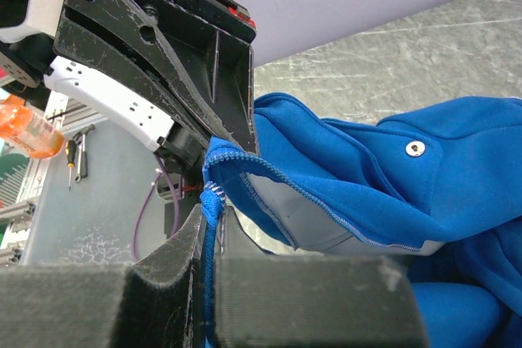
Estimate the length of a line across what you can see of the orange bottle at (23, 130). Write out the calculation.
Real size ≈ 9.6 cm
Edge pixels: (14, 145), (35, 113)
Size in the image = √((35 − 14)² + (145 − 113)²) = 38 px
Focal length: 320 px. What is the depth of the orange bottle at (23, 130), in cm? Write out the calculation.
Depth = focal length × real size ÷ size in the image = 320 × 9.6 ÷ 38 = 80.8 cm
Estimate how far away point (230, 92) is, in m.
0.178
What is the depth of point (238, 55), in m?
0.192
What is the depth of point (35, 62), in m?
0.445
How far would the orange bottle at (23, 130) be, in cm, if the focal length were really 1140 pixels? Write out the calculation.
Depth = focal length × real size ÷ size in the image = 1140 × 9.6 ÷ 38 = 288.0 cm
